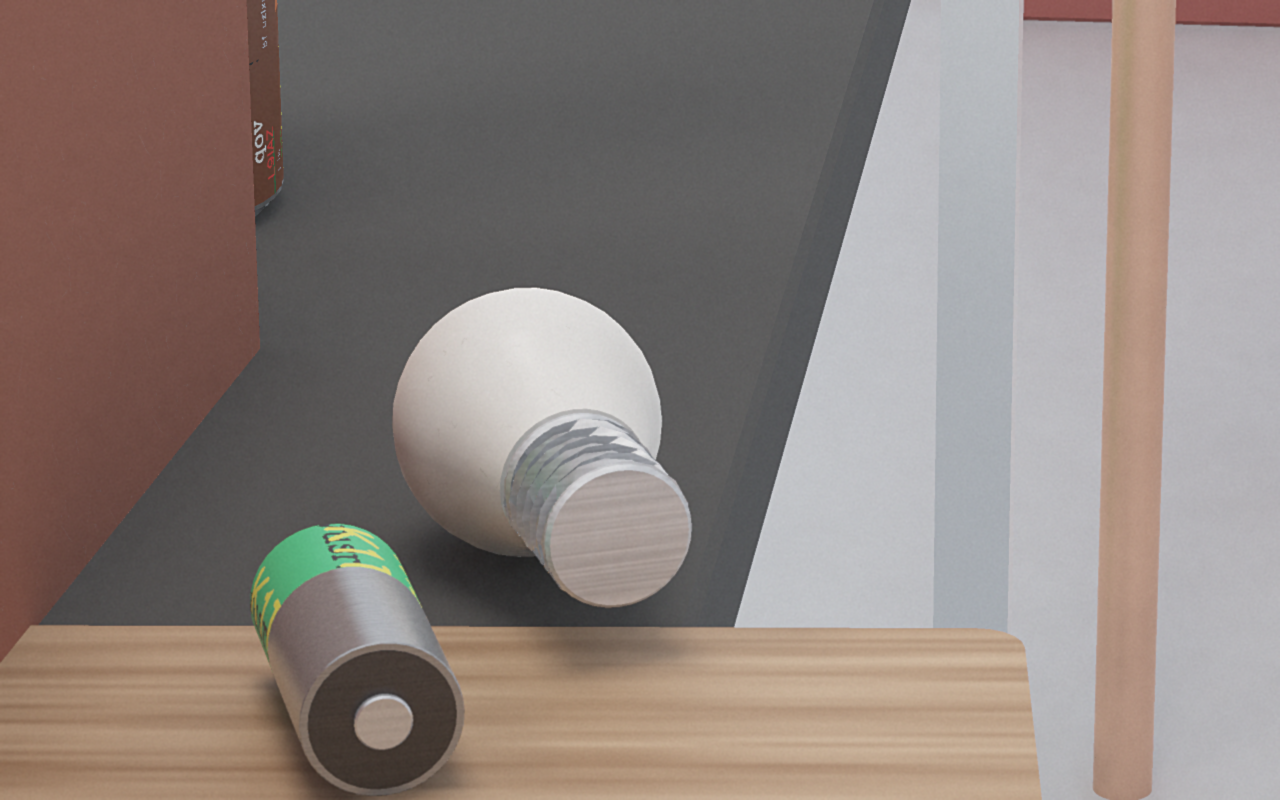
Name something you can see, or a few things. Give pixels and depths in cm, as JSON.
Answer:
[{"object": "battery", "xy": [356, 660], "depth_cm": 75.8}]

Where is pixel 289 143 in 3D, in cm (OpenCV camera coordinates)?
(-7.7, -5.6, 108.2)

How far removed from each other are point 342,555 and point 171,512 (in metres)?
0.098

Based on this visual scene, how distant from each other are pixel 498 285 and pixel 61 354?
0.171 meters

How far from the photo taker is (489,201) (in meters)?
1.043

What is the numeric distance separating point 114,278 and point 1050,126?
97.22 inches

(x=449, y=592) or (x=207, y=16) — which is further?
(x=207, y=16)

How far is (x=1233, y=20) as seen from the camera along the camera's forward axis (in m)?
3.511

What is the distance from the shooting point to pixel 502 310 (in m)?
0.840

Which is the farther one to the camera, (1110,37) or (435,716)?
(1110,37)

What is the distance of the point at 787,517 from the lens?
265.9cm

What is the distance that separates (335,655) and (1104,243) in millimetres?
2347

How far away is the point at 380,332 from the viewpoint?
968mm

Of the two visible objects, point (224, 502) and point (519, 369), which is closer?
point (519, 369)

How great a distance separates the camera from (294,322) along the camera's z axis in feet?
3.196

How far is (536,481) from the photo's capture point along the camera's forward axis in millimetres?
810

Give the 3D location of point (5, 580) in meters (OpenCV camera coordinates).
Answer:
(-0.105, 0.030, 0.816)

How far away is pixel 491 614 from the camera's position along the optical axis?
32.96 inches
